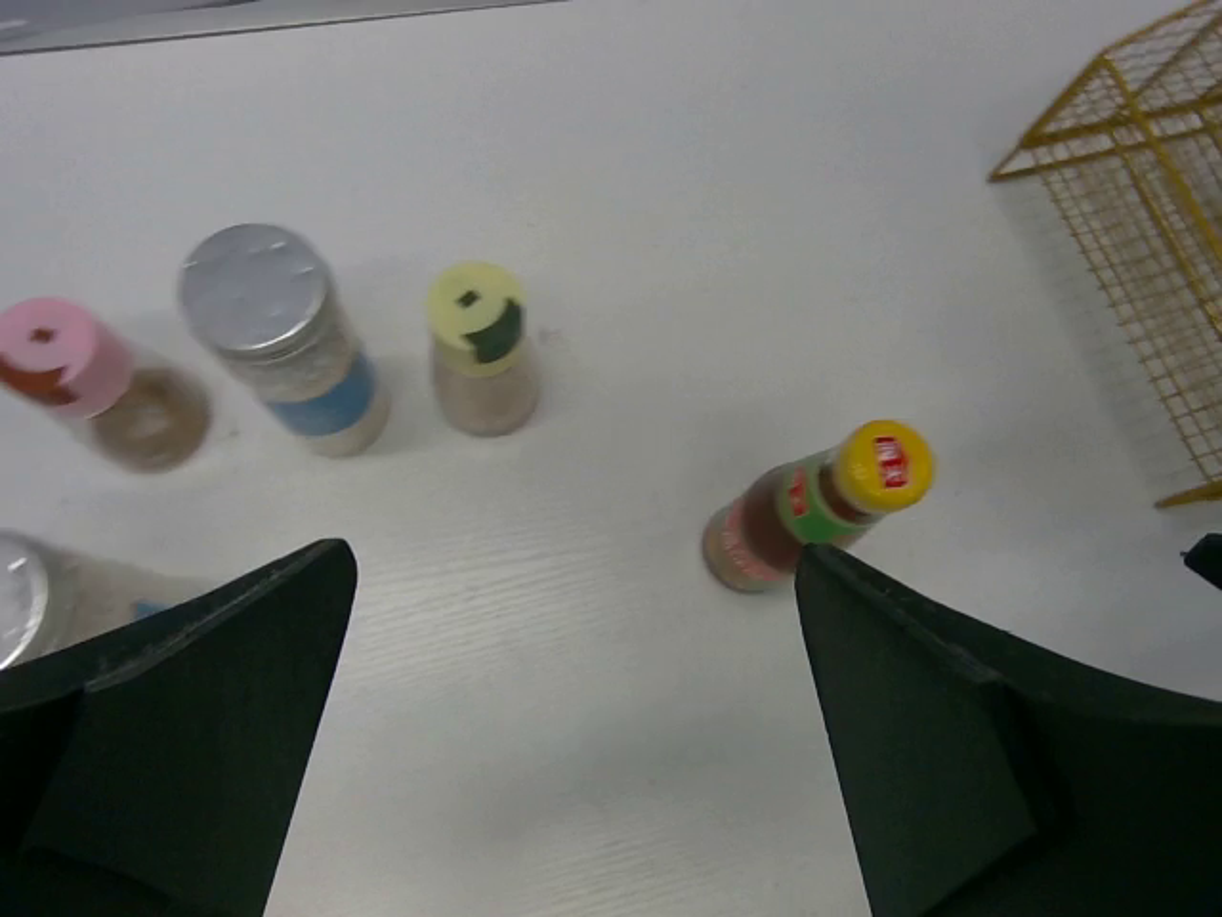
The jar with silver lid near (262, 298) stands 147 mm high.
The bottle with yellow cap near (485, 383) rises 104 mm from the tabletop.
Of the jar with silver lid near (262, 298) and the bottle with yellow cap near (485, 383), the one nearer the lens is the jar with silver lid.
